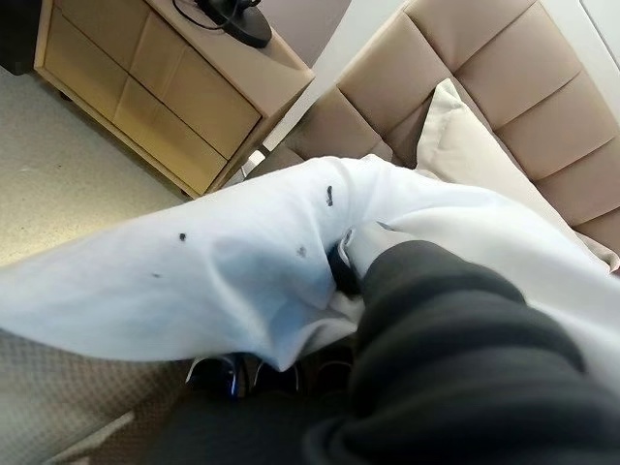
[request] How far back from the lens is pixel (288, 331)? Give it in centimeters. Just the number.
[reply] 9.7
[request] Tell me how much more distant pixel (573, 98) is than pixel (126, 258). Give it in centimeters. Just the number.
[reply] 57.4
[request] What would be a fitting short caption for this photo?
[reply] Gripper holding marked white fabric beside a bed
[request] From this vantage point, how far off is pixel (337, 272)? Give it in centimeters. Just the number.
[reply] 10.0
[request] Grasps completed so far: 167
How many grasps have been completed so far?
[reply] So far, 167 grasps have been completed.
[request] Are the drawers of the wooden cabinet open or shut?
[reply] The drawers of the wooden cabinet are shut.
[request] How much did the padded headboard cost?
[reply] The photo can't show what the headboard cost, so I can't tell.
[request] What is the depth value of the point at (242, 263)? Give it in centimeters. Just the number.
[reply] 8.6
